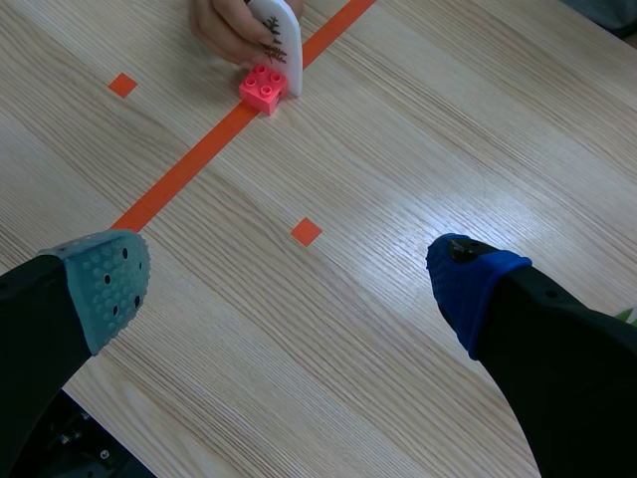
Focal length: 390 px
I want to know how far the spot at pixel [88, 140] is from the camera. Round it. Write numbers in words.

thirty-four centimetres

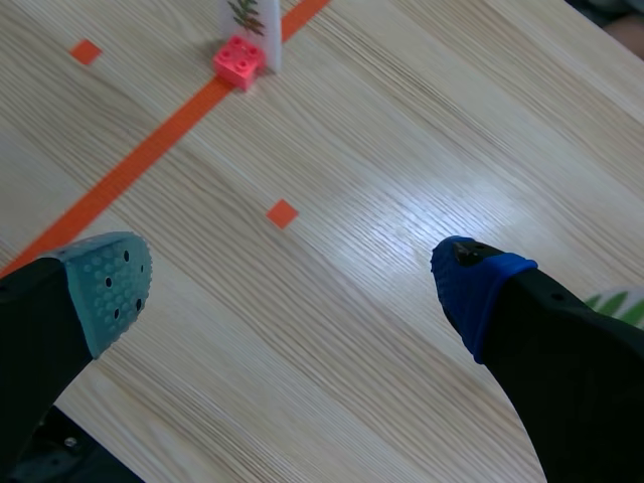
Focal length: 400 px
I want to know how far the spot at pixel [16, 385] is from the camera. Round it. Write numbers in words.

eight centimetres

